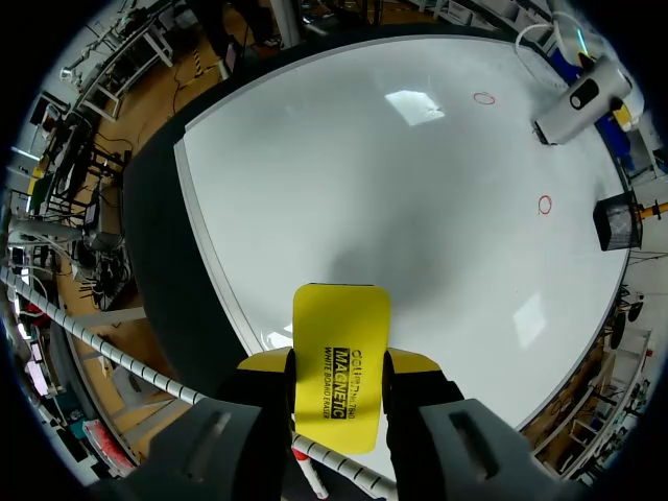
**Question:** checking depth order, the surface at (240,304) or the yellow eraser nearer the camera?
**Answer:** the yellow eraser

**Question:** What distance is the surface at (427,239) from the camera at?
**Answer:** about 17.8cm

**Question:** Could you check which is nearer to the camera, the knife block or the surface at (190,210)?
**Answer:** can't see any knife block

